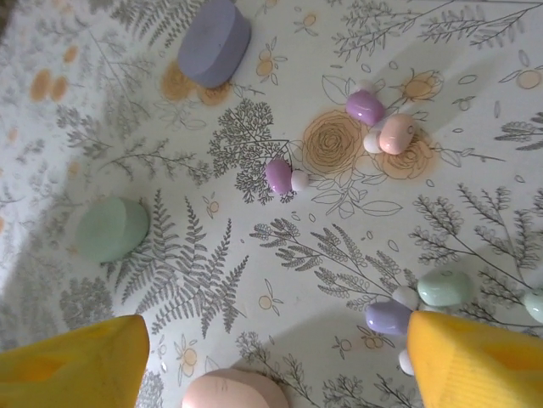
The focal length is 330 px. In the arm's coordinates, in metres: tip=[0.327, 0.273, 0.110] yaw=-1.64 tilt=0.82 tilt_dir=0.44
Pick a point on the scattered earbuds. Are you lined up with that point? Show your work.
Scattered earbuds: pixel (278, 175)
Spot straight below the gripper: (359, 310)
Error right in the image ≈ -0.038 m
Error up in the image ≈ 0.077 m
Image right, in the arm's axes = (cos(yaw), sin(yaw)) = (cos(-1.64), sin(-1.64)) = (-0.069, -0.998)
Image up, in the arm's axes = (-sin(yaw), cos(yaw)) = (0.998, -0.069)
Move = error right × image right + error up × image up = -0.038 × (-0.069, -0.998) + 0.077 × (0.998, -0.069) = (0.079, 0.033) m
New position = tip + move = (0.327, 0.273) + (0.079, 0.033) = (0.406, 0.306) m
Distance to move = √(0.079² + 0.033²) = 0.086 m
Lined up (within 0.02 m)? 0.086 ≥ 0.02, so no
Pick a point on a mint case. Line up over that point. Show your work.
Mint case: pixel (112, 230)
Spot straight below the gripper: (359, 310)
Error right in the image ≈ -0.165 m
Error up in the image ≈ 0.055 m
Image right, in the arm's axes = (cos(yaw), sin(yaw)) = (cos(-1.64), sin(-1.64)) = (-0.069, -0.998)
Image up, in the arm's axes = (-sin(yaw), cos(yaw)) = (0.998, -0.069)
Move = error right × image right + error up × image up = -0.165 × (-0.069, -0.998) + 0.055 × (0.998, -0.069) = (0.066, 0.161) m
New position = tip + move = (0.327, 0.273) + (0.066, 0.161) = (0.393, 0.434) m
Distance to move = √(0.066² + 0.161²) = 0.174 m
Lined up to begin with (within 0.02 m)? 0.174 ≥ 0.02, so no
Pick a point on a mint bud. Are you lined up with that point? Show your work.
Mint bud: pixel (445, 286)
Spot straight below the gripper: (359, 310)
Error right in the image ≈ 0.042 m
Error up in the image ≈ 0.011 m
Image right, in the arm's axes = (cos(yaw), sin(yaw)) = (cos(-1.64), sin(-1.64)) = (-0.069, -0.998)
Image up, in the arm's axes = (-sin(yaw), cos(yaw)) = (0.998, -0.069)
Move = error right × image right + error up × image up = 0.042 × (-0.069, -0.998) + 0.011 × (0.998, -0.069) = (0.008, -0.043) m
New position = tip + move = (0.327, 0.273) + (0.008, -0.043) = (0.335, 0.230) m
Distance to move = √(0.008² + (-0.043)²) = 0.044 m
Lined up (within 0.02 m)? 0.044 ≥ 0.02, so no
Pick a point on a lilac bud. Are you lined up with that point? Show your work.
Lilac bud: pixel (389, 317)
Spot straight below the gripper: (359, 310)
Error right in the image ≈ 0.016 m
Error up in the image ≈ -0.002 m
Image right, in the arm's axes = (cos(yaw), sin(yaw)) = (cos(-1.64), sin(-1.64)) = (-0.069, -0.998)
Image up, in the arm's axes = (-sin(yaw), cos(yaw)) = (0.998, -0.069)
Move = error right × image right + error up × image up = 0.016 × (-0.069, -0.998) + (-0.002) × (0.998, -0.069) = (-0.003, -0.016) m
New position = tip + move = (0.327, 0.273) + (-0.003, -0.016) = (0.324, 0.257) m
Distance to move = √((-0.003)² + (-0.016)²) = 0.016 m
Lined up (within 0.02 m)? 0.016 < 0.02, so yes
